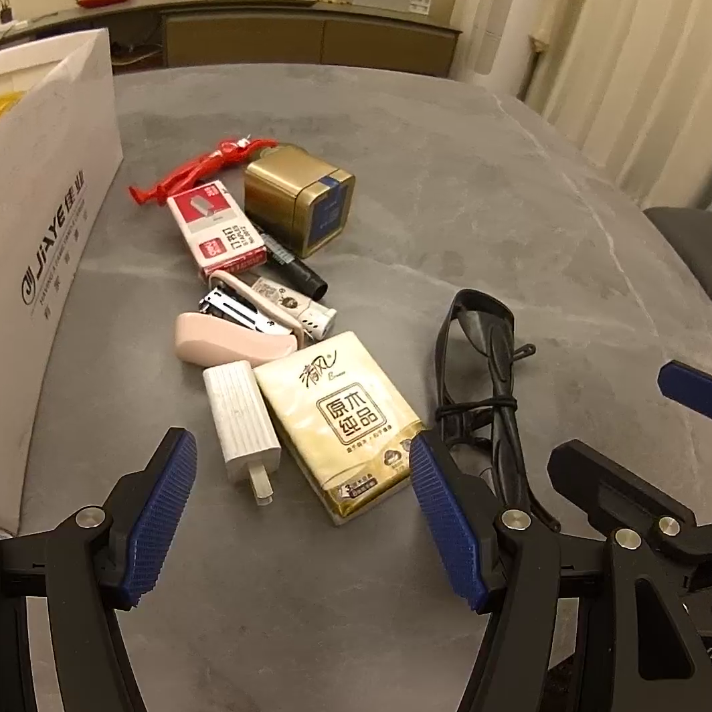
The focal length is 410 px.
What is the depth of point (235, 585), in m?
0.144
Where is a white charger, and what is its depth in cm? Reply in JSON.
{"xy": [241, 421], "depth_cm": 15.5}
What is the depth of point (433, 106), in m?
0.471
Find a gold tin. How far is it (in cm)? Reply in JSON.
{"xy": [302, 207], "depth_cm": 23.2}
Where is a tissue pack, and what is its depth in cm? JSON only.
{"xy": [338, 421], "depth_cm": 16.4}
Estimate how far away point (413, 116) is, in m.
0.435
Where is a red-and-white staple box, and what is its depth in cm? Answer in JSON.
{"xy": [215, 227], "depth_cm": 23.3}
